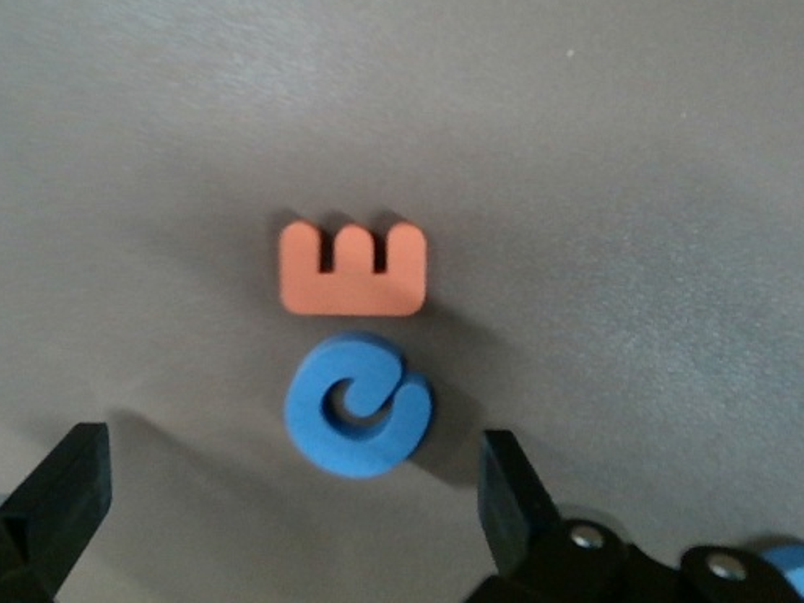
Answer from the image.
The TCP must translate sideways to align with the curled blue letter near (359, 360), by 16 mm to the right.
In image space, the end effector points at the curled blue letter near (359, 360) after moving up.
